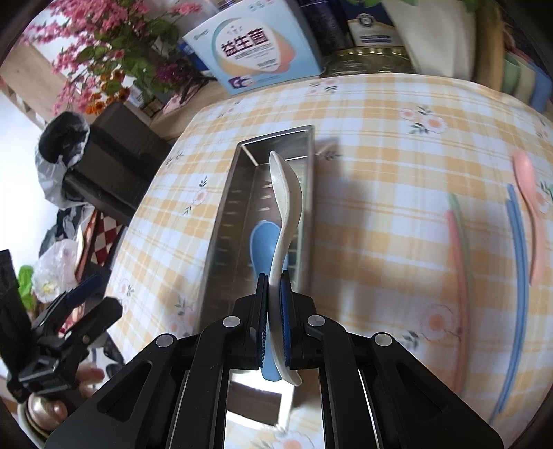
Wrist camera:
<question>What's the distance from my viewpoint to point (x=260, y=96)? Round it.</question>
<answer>about 38 centimeters</answer>
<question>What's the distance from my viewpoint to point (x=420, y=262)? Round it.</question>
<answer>about 15 centimeters</answer>
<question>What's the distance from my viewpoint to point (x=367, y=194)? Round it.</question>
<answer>about 20 centimeters</answer>
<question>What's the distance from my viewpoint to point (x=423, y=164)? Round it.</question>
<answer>about 18 centimeters</answer>
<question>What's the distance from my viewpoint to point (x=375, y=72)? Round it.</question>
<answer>about 31 centimeters</answer>
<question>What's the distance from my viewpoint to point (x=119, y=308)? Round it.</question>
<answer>about 12 centimeters</answer>
